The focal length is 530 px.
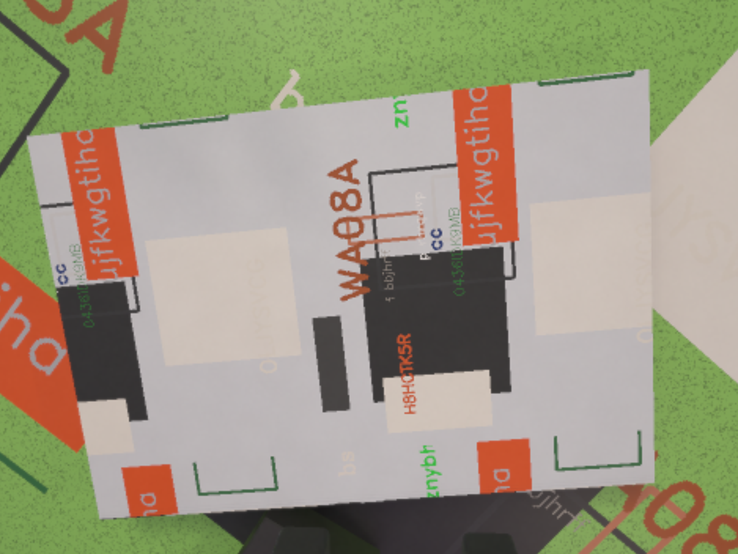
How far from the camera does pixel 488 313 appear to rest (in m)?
0.213

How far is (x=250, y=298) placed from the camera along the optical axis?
220mm

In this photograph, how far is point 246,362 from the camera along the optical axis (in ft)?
0.729

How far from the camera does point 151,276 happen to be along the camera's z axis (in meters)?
0.222

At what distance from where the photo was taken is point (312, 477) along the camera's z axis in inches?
8.84

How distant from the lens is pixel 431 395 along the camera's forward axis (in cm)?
21.8

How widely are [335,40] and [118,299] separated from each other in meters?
0.143

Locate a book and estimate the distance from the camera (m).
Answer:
(359,298), 0.217 m

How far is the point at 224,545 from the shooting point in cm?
25.4

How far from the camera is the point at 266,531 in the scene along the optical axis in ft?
0.734

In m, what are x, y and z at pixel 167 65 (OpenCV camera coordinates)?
(-0.086, -0.090, 0.237)

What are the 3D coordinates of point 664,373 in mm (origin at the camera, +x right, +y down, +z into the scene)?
(135, 45, 232)
